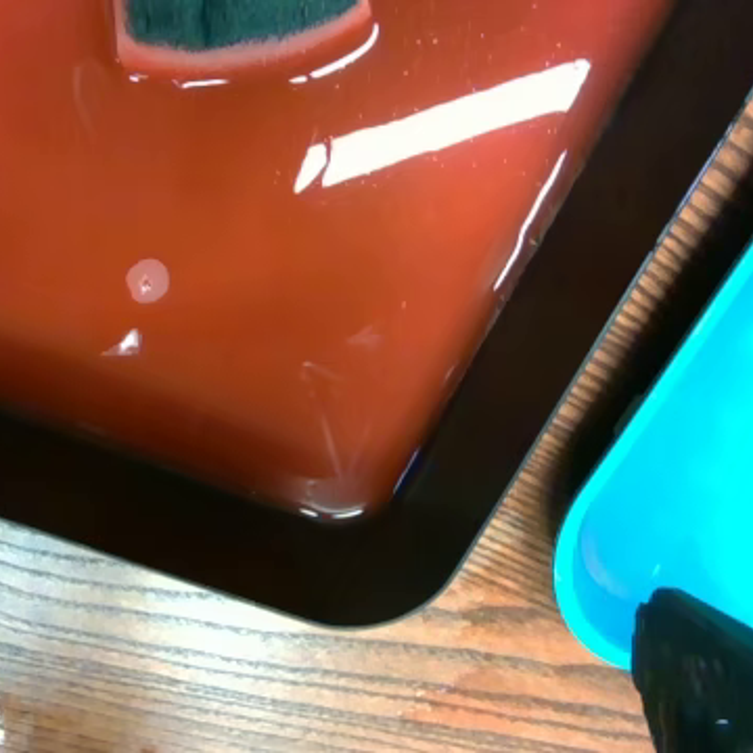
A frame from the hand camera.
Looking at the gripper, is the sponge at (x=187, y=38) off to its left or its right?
Looks like left.

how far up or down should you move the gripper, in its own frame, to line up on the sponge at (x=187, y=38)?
Shift 74 millimeters up.

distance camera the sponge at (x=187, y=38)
It's 148 millimeters away.

